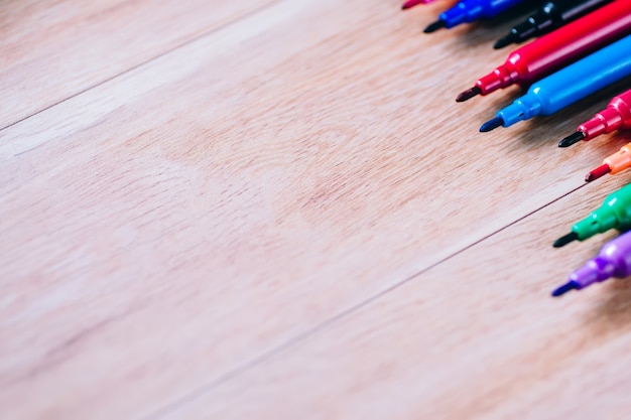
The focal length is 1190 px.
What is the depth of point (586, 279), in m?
0.34
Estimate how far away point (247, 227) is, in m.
0.37
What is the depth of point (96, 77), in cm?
41.0
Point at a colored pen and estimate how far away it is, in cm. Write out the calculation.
Location: (604, 121)
Opposite edges: (558, 146), (630, 104)
Apparent span = √((630 - 558)² + (146 - 104)²) = 83 px
Real span ≈ 2.6 cm
Distance = focal length · real span / apparent span = 1190 · 2.6 / 83 = 37.3 cm
